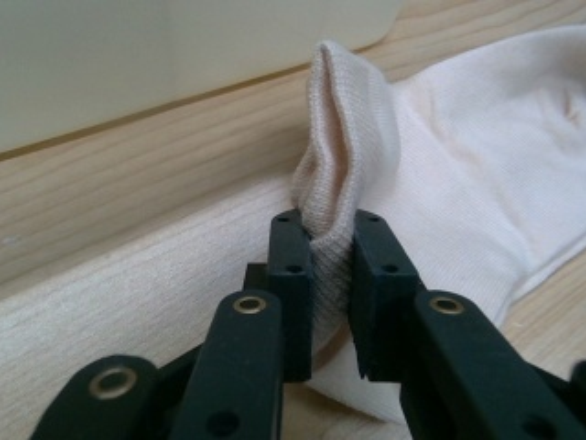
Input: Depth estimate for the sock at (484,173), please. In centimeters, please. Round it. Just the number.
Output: 14
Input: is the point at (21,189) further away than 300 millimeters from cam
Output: No
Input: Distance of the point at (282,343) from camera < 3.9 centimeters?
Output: No
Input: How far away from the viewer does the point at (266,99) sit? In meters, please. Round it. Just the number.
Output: 0.15
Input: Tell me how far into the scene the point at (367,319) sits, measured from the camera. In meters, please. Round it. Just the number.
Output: 0.08
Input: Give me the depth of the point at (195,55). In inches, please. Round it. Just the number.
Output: 5
